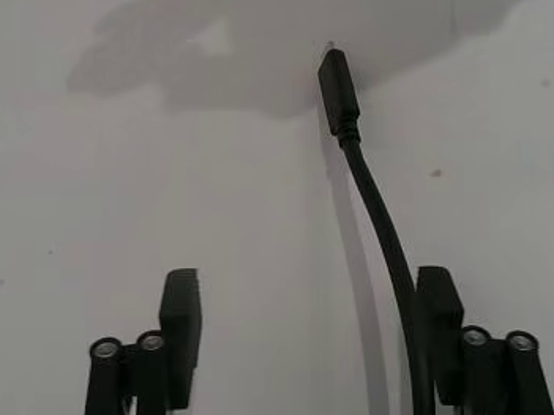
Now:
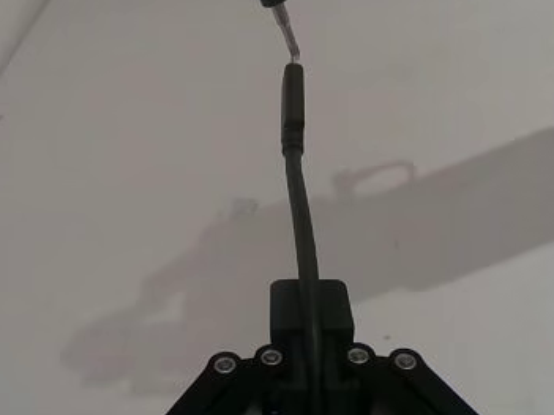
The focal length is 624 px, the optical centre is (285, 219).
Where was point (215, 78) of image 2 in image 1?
out of view
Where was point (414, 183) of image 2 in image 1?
out of view
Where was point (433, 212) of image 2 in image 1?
out of view
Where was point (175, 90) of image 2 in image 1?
out of view
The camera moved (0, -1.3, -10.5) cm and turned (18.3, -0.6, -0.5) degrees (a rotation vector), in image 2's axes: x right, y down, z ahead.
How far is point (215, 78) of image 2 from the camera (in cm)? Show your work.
Same point in image 1: out of view, so can't triangulate
Depth by eye ~ 47.4 cm
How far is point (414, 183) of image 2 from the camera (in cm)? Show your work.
Same point in image 1: out of view, so can't triangulate
Depth by eye ~ 34.4 cm
